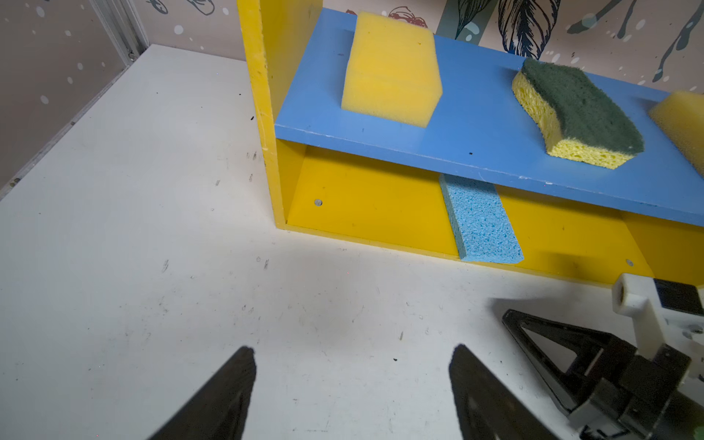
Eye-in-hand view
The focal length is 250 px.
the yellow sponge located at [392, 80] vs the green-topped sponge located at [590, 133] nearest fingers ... yellow sponge
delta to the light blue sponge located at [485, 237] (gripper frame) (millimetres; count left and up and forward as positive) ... -164, -71, 196
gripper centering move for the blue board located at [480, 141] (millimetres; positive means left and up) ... -107, 47
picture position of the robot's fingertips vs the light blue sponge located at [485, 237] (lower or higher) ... lower
